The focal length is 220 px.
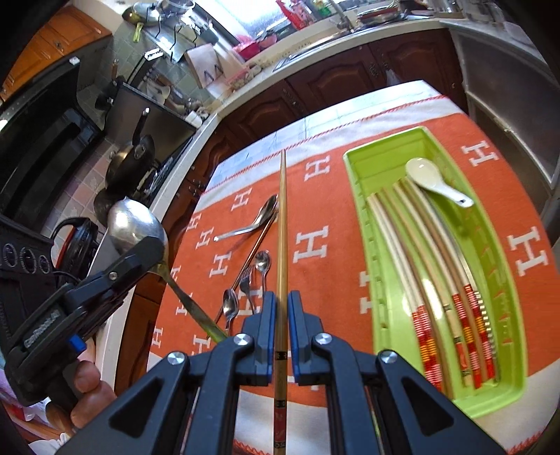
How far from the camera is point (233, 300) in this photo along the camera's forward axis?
0.956ft

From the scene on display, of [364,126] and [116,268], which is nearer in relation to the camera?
[116,268]

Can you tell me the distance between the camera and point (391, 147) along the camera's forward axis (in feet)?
0.75

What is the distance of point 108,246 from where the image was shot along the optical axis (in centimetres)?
43.7

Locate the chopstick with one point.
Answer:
(281,224)

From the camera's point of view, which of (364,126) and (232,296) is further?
(364,126)

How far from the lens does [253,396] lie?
20.1cm

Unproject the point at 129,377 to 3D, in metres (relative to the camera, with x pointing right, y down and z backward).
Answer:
(-0.380, 0.342, -0.355)

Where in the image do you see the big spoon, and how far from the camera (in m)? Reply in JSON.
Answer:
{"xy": [134, 222], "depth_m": 0.127}

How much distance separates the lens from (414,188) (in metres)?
0.21

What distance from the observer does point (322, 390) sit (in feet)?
0.55

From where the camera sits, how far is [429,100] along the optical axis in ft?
0.87

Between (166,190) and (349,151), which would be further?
(166,190)

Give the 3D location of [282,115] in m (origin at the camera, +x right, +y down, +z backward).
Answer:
(0.008, -0.545, -0.816)

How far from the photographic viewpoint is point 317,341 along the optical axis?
78 millimetres

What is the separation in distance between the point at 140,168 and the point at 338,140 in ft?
2.35

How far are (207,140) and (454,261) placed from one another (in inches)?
34.32

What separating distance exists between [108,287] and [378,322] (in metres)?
0.18

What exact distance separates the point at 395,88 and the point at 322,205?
1.239ft
